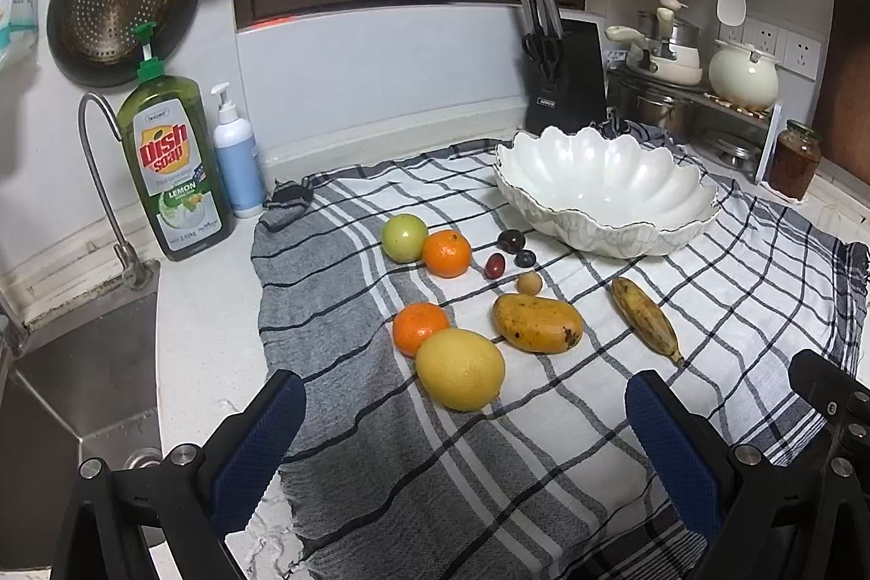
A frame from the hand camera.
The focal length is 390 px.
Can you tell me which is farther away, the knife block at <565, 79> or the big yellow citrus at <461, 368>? Between the knife block at <565, 79> and the big yellow citrus at <461, 368>, the more distant from the lens is the knife block.
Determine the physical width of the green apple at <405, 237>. The breadth of the green apple at <405, 237> is about 1.9 in.
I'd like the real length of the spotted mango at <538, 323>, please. The physical length of the spotted mango at <538, 323> comes to roughly 2.9 in.
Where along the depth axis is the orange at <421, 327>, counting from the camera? In this image, the depth of the orange at <421, 327> is roughly 11.3 in.
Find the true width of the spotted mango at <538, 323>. The width of the spotted mango at <538, 323> is 1.8 in.
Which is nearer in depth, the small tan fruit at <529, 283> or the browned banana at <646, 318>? Between the small tan fruit at <529, 283> and the browned banana at <646, 318>, the lens is nearest to the browned banana.
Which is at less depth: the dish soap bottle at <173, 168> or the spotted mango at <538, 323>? In the depth comparison of the dish soap bottle at <173, 168> and the spotted mango at <538, 323>, the closer one is the spotted mango.
